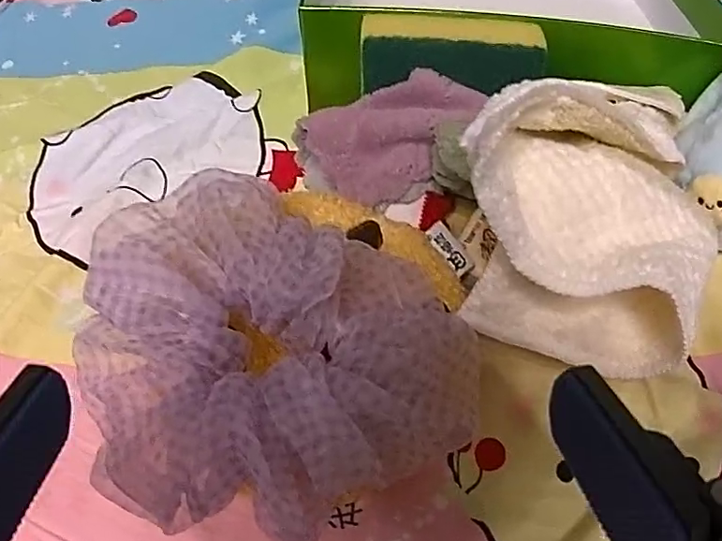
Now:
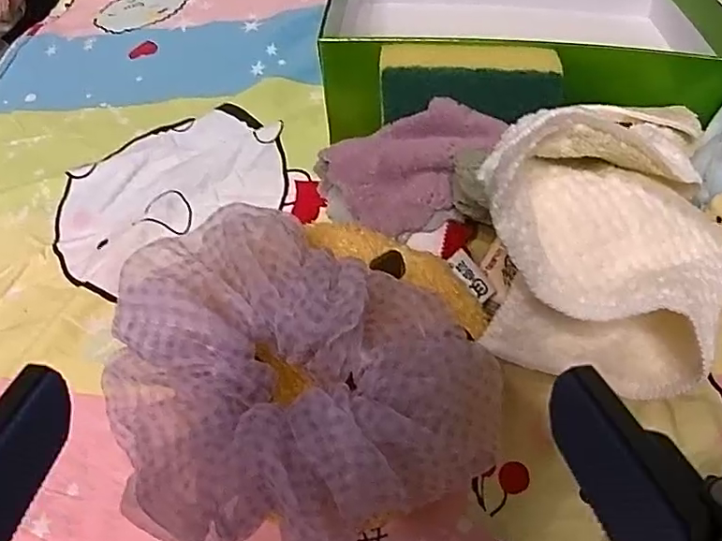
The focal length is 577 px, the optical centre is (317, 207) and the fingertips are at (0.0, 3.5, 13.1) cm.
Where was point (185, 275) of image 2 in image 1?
[159, 241]
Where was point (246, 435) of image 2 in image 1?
[218, 405]
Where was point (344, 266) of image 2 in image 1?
[320, 234]
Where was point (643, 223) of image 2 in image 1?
[626, 199]
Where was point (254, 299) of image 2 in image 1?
[228, 266]
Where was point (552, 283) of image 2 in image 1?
[533, 255]
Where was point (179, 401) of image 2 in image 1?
[150, 369]
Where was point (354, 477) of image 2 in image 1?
[329, 450]
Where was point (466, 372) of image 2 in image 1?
[444, 345]
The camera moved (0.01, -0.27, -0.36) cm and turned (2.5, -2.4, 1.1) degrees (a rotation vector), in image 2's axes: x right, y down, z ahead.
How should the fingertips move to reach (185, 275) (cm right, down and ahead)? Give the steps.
Same point in image 1: (159, 241)
Lens distortion: small
Without the rotation = (159, 241) rotated by (-2.5, 2.4, -1.1) degrees = (185, 269)
Parallax in y = 269 − 275 = -6 px, too small to triangulate
Depth ≈ 17.4 cm
Right of the camera = (x − centre x) × depth ÷ focal length = (185 − 317) × 17.4 ÷ 577 = -4.0 cm
Down from the camera = (y − centre y) × depth ÷ focal length = (275 − 207) × 17.4 ÷ 577 = 2.1 cm
From the fingertips = (right, down, depth) − fingertips = (-4.0, 2.1, 17.4) − (0.0, 3.5, 13.1) = (-4.0, -1.4, 4.3) cm
Between the fingers? no
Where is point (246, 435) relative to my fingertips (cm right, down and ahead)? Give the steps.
Same point in image 1: (218, 405)
Lens distortion: too large to triangulate
Depth ≈ 14.9 cm
Right of the camera ≈ -1.9 cm
Down from the camera ≈ 6.3 cm
From the fingertips = (right, down, depth) − fingertips = (-1.9, 6.3, 14.9) − (0.0, 3.5, 13.1) = (-1.9, 2.8, 1.8) cm
Between the fingers? no
